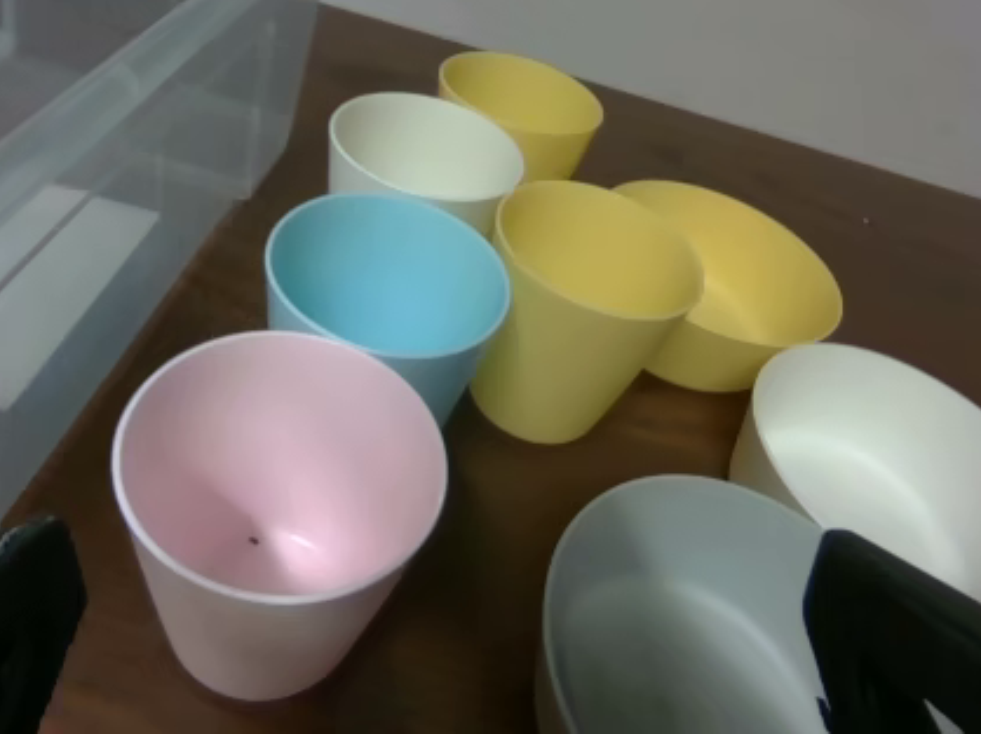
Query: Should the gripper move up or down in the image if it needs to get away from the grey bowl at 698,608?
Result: Up.
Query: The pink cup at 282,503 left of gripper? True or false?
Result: True.
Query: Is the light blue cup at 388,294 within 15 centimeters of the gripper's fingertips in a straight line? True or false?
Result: False.
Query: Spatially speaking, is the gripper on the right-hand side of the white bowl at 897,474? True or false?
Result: False.
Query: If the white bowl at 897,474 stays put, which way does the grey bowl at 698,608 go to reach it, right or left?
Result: Right.
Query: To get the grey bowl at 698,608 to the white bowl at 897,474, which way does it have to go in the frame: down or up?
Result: Up.
